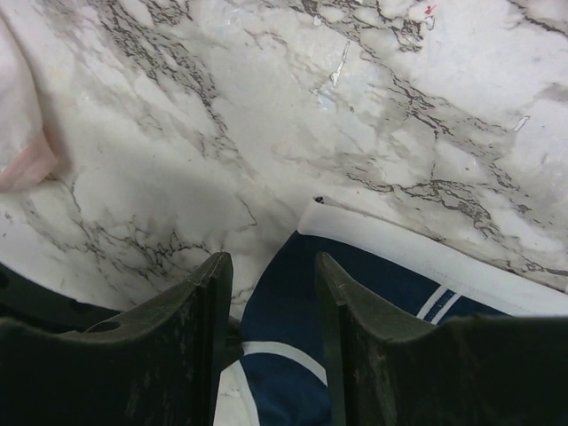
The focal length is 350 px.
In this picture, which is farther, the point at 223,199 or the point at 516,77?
the point at 223,199

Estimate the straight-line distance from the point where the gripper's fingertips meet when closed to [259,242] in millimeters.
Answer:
28

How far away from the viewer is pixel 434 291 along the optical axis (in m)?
0.157

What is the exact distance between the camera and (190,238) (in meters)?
0.185

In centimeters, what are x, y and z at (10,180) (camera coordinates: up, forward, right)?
(1.8, 17.9, -14.4)

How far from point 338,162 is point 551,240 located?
94 mm

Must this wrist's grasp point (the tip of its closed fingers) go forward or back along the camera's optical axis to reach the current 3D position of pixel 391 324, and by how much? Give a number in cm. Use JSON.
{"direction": "back", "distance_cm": 7.7}

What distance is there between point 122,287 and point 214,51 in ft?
0.471

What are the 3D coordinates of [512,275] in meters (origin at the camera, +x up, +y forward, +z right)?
(-0.026, 0.149, 0.098)

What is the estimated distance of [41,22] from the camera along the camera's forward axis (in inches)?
6.80

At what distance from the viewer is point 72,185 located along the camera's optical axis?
19.5 centimetres

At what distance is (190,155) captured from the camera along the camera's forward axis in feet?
0.565

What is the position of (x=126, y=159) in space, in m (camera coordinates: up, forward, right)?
(0.030, 0.182, -0.084)

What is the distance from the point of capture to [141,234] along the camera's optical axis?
192 millimetres

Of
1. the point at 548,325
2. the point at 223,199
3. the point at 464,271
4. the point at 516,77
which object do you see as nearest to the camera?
the point at 548,325

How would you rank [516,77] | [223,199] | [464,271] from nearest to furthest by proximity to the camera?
[516,77] < [464,271] < [223,199]

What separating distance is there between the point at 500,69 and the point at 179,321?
5.58 inches

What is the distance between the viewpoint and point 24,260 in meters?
0.221

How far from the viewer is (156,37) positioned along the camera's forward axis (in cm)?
16.0

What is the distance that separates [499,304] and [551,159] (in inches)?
2.58

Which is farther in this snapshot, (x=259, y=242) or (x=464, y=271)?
(x=259, y=242)

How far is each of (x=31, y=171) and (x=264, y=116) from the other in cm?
12.5

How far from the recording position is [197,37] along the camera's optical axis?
15.5 centimetres

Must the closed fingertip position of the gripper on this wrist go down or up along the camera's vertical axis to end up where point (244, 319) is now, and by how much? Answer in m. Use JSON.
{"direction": "down", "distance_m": 0.036}

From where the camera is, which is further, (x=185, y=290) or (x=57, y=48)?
(x=57, y=48)

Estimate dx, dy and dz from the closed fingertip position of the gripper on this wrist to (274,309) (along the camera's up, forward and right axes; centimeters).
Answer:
(-2.9, 3.0, 0.0)

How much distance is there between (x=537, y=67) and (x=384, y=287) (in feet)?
0.347
